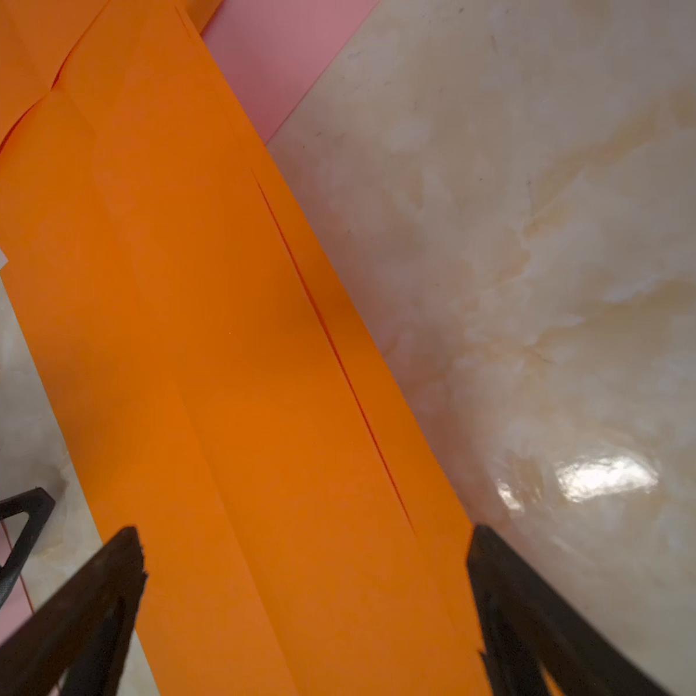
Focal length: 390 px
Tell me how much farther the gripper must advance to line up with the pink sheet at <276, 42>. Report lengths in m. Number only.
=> 0.142
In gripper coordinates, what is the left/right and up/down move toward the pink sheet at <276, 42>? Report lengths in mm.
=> left: 14, then up: 118
